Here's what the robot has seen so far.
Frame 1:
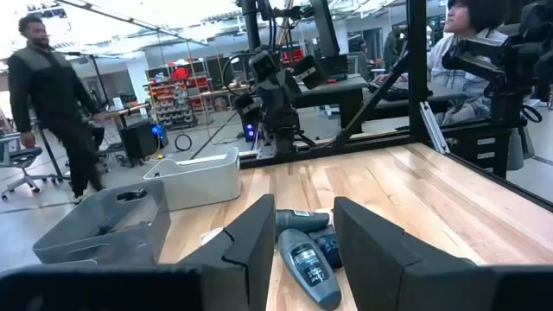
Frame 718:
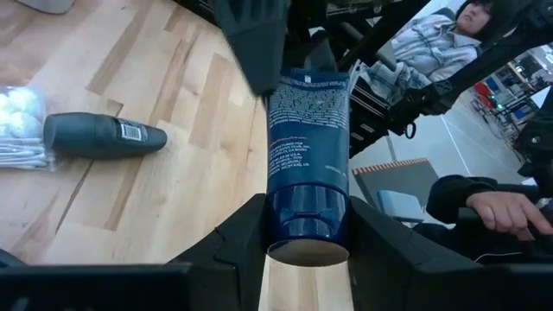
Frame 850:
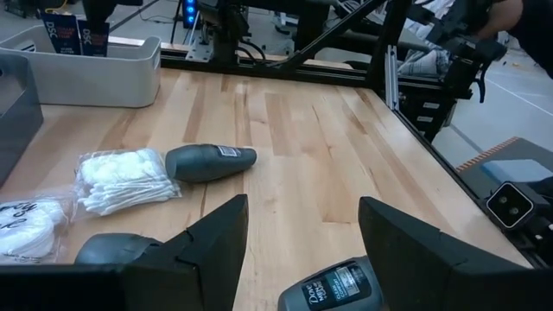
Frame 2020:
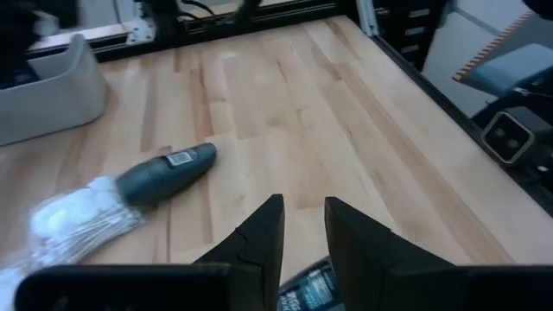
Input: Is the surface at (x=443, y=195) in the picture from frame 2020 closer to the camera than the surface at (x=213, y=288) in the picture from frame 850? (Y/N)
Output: N.
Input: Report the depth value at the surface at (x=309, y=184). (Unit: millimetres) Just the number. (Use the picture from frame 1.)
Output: 454
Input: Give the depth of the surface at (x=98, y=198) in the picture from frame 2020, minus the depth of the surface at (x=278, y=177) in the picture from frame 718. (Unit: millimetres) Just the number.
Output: 196
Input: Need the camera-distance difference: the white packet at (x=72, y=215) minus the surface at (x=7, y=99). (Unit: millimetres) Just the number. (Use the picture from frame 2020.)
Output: -74
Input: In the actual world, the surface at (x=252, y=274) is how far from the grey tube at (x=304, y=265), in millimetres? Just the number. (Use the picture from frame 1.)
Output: 236
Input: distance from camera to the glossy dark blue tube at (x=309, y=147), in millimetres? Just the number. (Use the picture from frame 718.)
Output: 98
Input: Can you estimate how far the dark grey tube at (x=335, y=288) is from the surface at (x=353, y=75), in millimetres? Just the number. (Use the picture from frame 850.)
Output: 594
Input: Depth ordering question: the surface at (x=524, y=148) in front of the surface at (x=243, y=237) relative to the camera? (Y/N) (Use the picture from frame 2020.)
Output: N.
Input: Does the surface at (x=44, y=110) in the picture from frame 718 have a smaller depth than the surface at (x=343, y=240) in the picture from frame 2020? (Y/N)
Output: N.
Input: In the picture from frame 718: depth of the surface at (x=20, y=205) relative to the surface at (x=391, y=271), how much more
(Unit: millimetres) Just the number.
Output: 169
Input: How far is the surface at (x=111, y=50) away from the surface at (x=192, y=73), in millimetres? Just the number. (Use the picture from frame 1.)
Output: 1077
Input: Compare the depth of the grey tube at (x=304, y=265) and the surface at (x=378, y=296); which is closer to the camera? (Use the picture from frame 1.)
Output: surface at (x=378, y=296)
